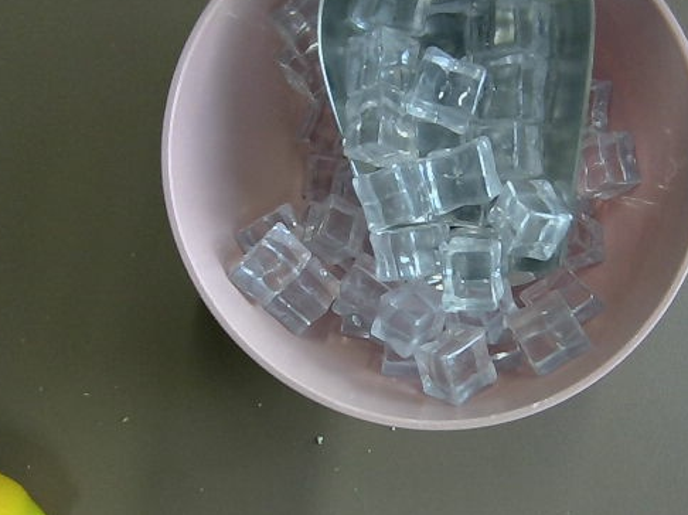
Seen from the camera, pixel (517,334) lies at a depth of 26cm.
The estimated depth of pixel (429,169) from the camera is 24cm.
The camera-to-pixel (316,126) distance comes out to 31cm.
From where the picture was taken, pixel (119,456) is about 34cm away.
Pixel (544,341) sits 25cm from the camera.
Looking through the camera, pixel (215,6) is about 25cm away.
